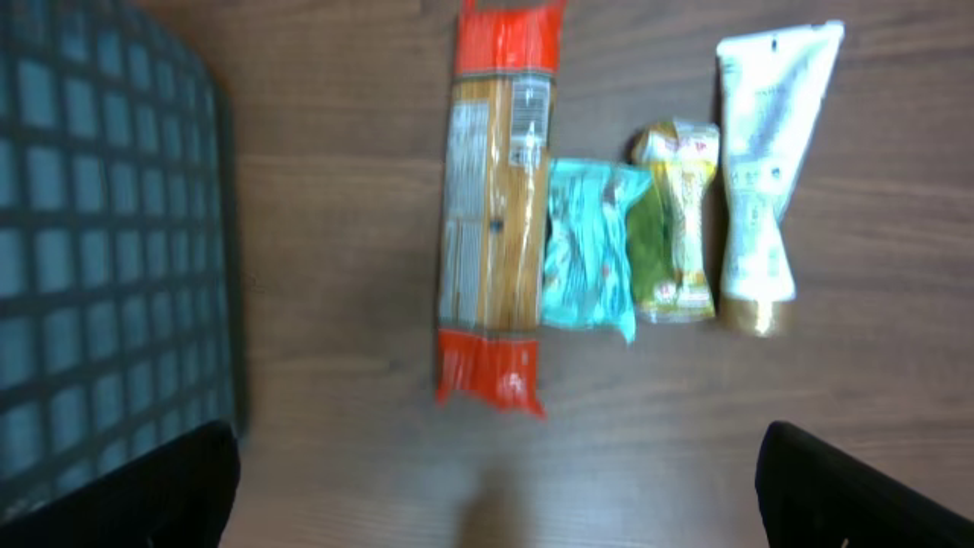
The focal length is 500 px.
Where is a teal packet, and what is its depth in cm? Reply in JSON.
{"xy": [597, 189], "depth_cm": 34.4}
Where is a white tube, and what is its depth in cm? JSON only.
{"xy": [779, 61], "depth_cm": 34.0}
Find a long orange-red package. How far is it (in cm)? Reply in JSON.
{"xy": [495, 192], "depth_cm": 34.6}
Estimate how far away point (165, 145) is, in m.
0.295
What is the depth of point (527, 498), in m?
0.404
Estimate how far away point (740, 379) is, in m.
0.385
